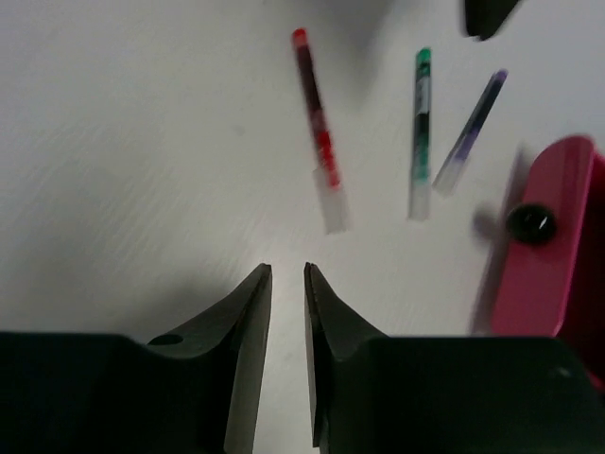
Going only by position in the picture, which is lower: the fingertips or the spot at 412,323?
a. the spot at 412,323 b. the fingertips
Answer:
a
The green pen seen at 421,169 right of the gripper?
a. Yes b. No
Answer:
a
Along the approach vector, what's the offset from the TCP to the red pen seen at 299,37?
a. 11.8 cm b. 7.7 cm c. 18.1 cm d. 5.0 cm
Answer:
c
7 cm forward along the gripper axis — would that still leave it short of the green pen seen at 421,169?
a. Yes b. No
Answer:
a
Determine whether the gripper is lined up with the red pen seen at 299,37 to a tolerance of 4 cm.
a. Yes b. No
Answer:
a
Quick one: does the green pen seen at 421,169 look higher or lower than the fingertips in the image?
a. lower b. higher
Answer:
b
